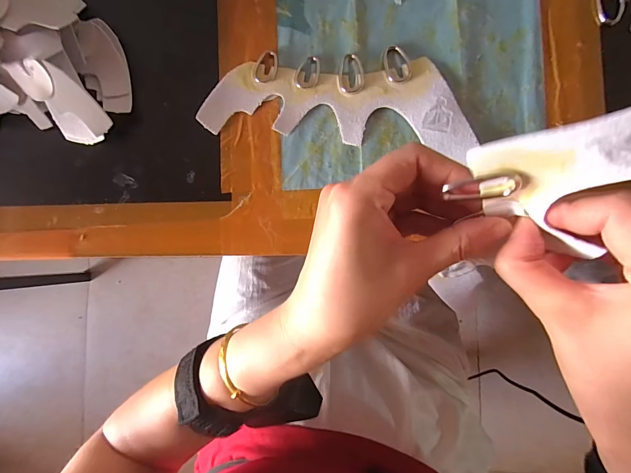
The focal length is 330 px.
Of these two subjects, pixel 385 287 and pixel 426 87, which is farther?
pixel 426 87

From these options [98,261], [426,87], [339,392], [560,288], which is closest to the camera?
[560,288]

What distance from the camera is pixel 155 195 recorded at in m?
0.284

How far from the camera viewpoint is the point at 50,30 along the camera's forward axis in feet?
0.820

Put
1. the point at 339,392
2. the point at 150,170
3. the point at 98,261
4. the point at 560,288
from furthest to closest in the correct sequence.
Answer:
the point at 98,261 > the point at 339,392 > the point at 150,170 > the point at 560,288

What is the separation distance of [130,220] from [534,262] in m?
0.291

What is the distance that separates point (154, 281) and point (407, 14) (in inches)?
40.31

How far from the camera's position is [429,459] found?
336mm

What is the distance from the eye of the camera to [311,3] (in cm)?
27.5

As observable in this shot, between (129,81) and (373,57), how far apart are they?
0.678 feet

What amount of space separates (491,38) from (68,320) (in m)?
1.309

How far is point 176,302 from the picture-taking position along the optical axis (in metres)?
1.048

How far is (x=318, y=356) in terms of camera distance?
0.179 meters

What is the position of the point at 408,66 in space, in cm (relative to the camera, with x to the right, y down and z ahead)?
(7.3, -13.4, 26.1)

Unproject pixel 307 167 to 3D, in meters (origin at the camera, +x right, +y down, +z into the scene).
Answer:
(-0.007, -0.056, 0.268)

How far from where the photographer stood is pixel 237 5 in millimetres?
282

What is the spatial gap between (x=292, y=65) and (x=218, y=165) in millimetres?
102

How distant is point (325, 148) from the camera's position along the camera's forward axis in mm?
267

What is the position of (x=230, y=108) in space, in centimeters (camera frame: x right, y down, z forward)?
(-7.0, -10.5, 27.2)

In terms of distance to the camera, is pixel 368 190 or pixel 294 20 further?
pixel 294 20

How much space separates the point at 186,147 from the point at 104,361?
1113 mm

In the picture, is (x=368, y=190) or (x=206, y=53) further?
(x=206, y=53)

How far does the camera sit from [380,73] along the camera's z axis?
0.861 feet
